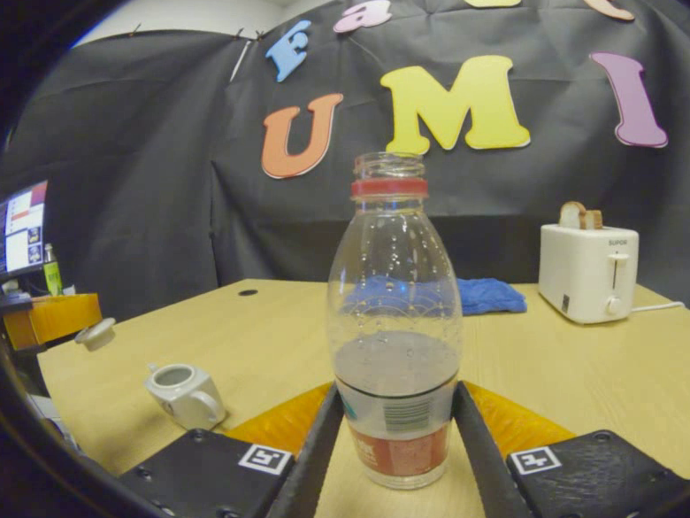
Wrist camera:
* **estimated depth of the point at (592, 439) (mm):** 47
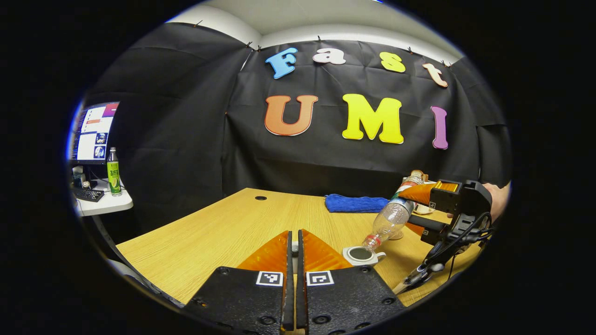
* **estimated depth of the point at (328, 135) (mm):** 759
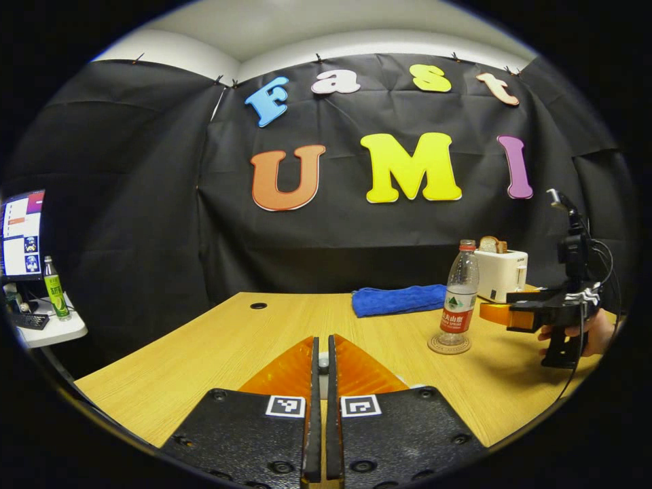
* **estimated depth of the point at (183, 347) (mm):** 323
